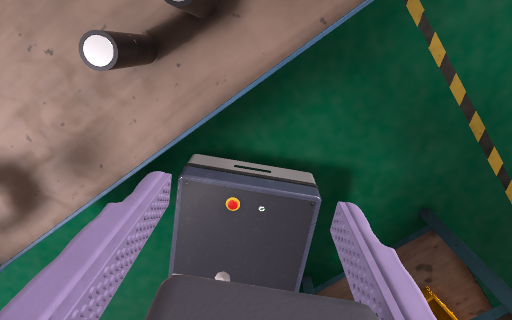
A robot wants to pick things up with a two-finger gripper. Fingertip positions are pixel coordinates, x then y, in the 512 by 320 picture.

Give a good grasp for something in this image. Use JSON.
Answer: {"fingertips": [[112, 14], [122, 83]]}

